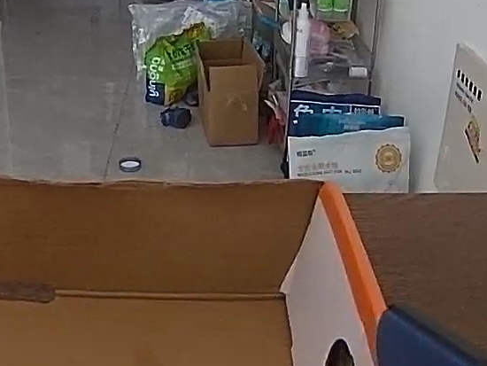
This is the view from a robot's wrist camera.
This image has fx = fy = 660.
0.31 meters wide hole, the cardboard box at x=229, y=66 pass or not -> Yep.
